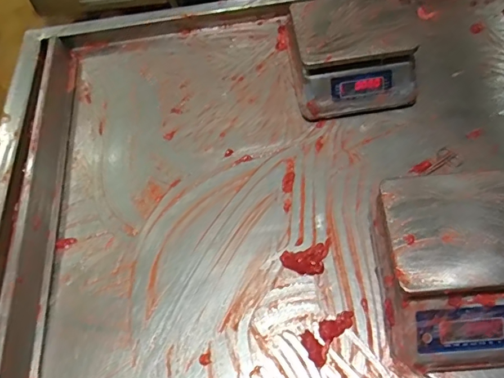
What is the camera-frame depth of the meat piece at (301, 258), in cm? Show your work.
Opposite edges: (279, 260), (329, 247)
True span across the view ≈ 8.6 cm
Span in the image = √((329 − 279)² + (260 − 247)²) = 52 px
Focal length ≈ 450 px
Distance = focal length × true span ÷ span in the image = 450 × 8.6 ÷ 52 = 74.4 cm
